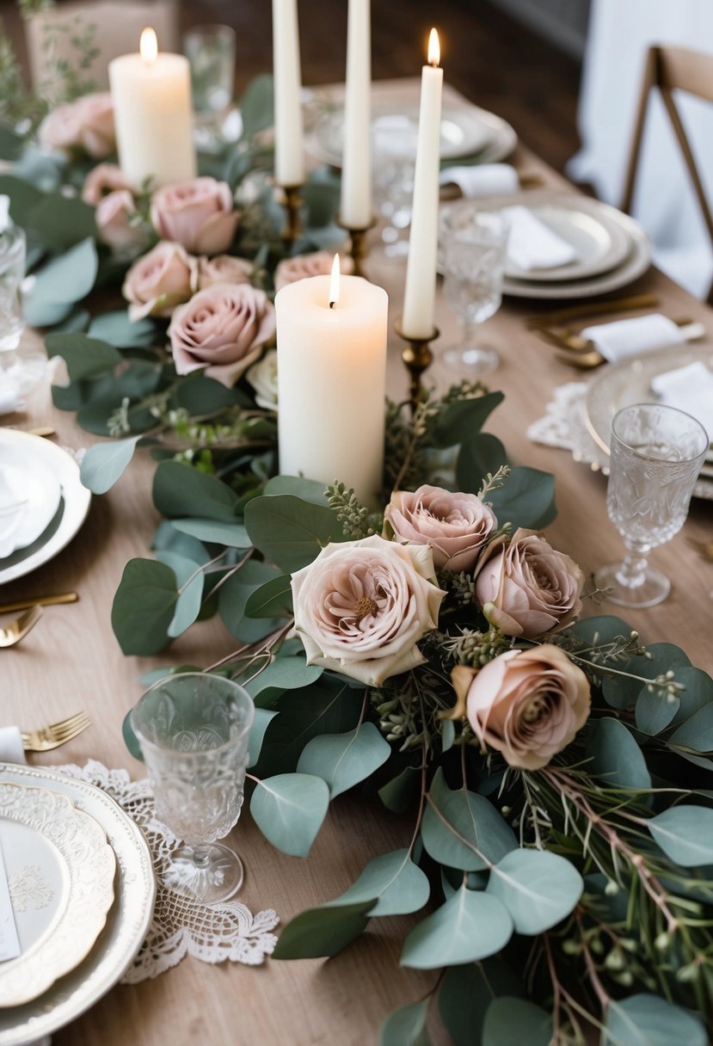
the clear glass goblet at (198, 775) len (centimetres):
14.8
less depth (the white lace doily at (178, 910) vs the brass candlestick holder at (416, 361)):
white lace doily
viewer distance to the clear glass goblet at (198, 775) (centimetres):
96.1
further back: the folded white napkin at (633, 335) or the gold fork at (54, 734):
folded white napkin
